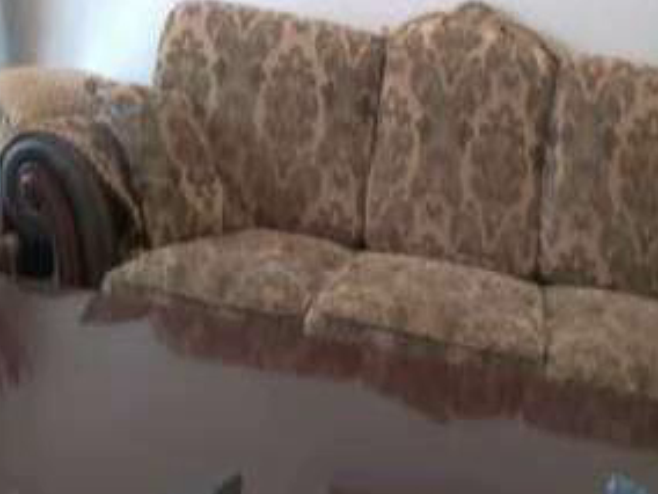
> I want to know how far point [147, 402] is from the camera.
That's 43.9 in.
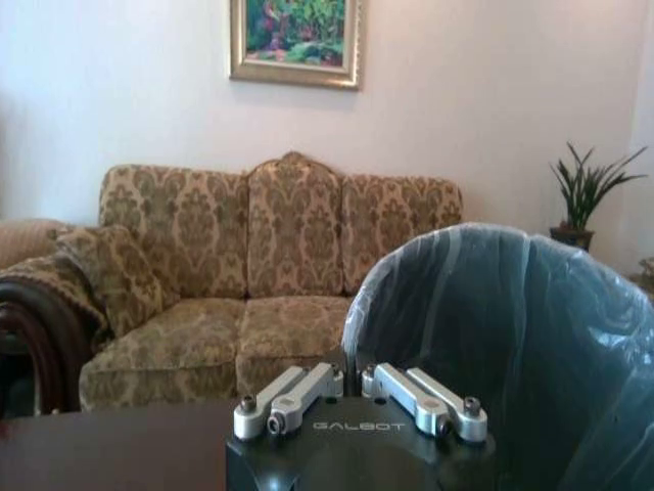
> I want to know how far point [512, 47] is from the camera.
That's 91.8 in.
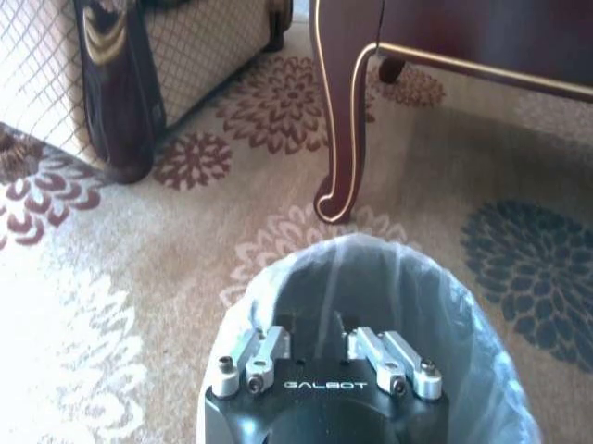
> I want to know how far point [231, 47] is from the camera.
That's 39.8 in.
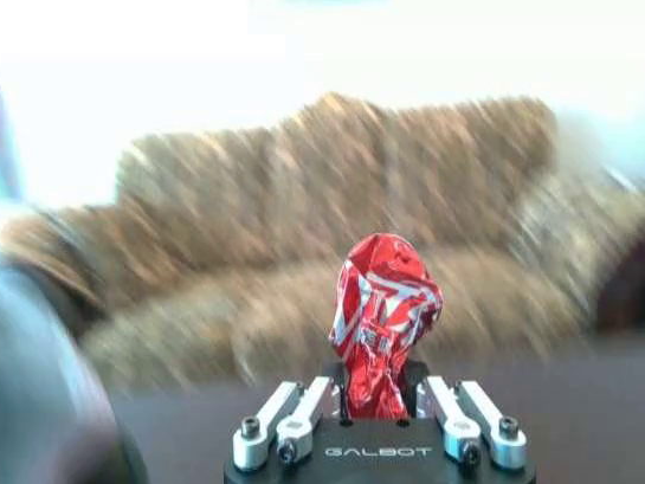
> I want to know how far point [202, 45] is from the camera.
That's 79.6 in.
